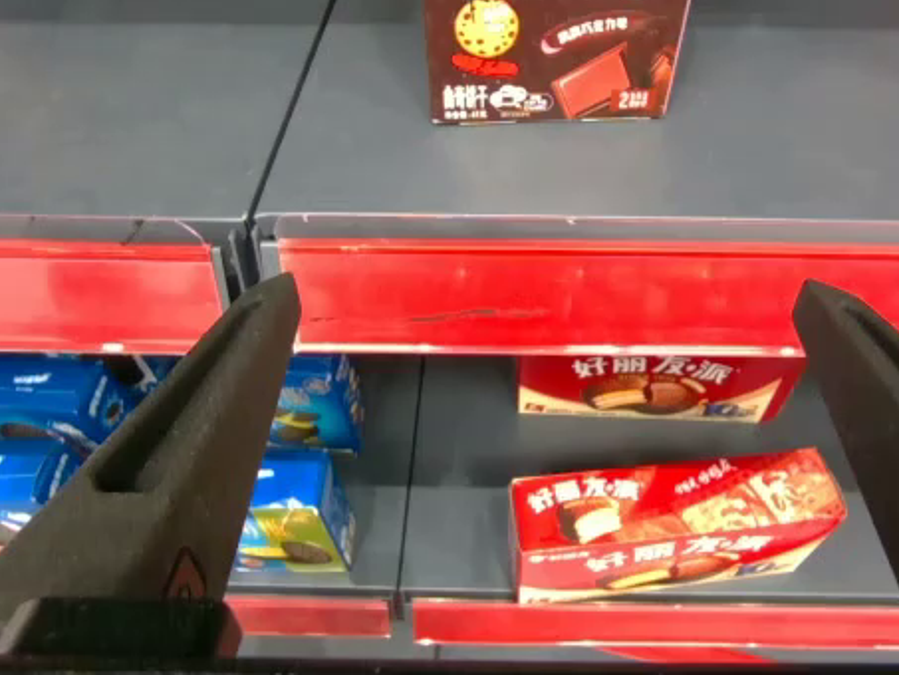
### Report the longest visible dimension of the red box seen at column 647, row 527. Answer in a sentence.
The longest side of the red box seen at column 647, row 527 is approximately 22.6 centimeters.

### For this image, determine the depth of the shelf lip seen at column 453, row 622. Answer in a sentence.
The shelf lip seen at column 453, row 622 sits 51.7 centimeters from the camera.

### What distance is the red box seen at column 647, row 527 from the camera at? Answer in a sentence.
The red box seen at column 647, row 527 lies at roughly 43.6 centimeters from the camera.

